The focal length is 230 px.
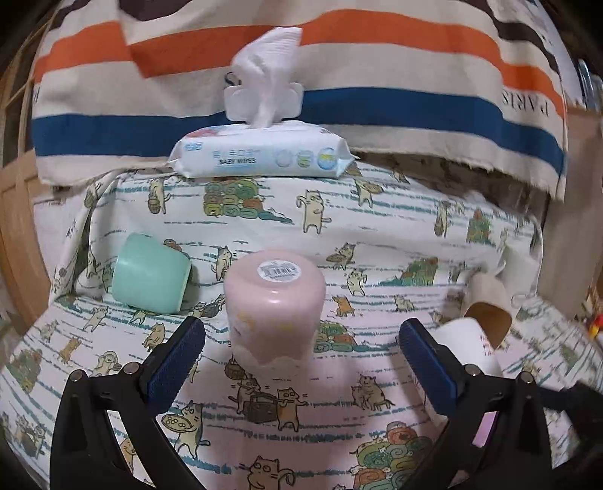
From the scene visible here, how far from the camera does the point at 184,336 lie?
0.087m

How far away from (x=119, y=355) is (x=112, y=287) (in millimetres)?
78

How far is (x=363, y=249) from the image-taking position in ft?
0.997

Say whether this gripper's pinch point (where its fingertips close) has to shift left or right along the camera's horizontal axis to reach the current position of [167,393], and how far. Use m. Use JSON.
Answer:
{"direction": "left", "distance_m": 0.049}

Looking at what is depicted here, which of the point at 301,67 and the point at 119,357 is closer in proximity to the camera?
the point at 119,357

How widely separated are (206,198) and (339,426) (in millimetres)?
275

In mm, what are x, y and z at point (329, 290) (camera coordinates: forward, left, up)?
(322, -41, -54)

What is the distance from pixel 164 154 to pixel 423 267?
439 millimetres

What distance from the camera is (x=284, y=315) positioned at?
0.157 metres

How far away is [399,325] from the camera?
26.1cm

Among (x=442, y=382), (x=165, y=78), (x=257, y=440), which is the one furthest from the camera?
(x=165, y=78)

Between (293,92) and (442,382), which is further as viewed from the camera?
(293,92)

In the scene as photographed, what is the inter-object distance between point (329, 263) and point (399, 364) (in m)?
0.159

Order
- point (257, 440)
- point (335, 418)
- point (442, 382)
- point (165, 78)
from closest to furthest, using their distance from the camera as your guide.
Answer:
point (442, 382) < point (257, 440) < point (335, 418) < point (165, 78)

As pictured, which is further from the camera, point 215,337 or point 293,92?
point 293,92

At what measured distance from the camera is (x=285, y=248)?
0.935 feet

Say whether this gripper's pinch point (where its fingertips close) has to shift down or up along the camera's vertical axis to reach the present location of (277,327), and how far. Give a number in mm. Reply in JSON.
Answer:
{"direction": "down", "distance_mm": 19}

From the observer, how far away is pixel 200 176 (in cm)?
24.0

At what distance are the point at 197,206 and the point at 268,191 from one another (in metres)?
0.091

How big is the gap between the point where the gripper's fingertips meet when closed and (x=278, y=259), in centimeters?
7.5

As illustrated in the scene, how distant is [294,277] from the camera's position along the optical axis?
0.176 meters

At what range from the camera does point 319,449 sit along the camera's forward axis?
123 millimetres

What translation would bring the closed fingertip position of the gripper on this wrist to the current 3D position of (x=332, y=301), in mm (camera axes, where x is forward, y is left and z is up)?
(165, -43, -30)

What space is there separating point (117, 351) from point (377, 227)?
13.46 inches

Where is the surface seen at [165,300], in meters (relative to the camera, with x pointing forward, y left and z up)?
(0.233, 0.157, -0.057)

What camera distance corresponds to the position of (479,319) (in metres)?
0.246

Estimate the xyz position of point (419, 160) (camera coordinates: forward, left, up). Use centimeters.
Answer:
(42.2, -25.5, 19.7)
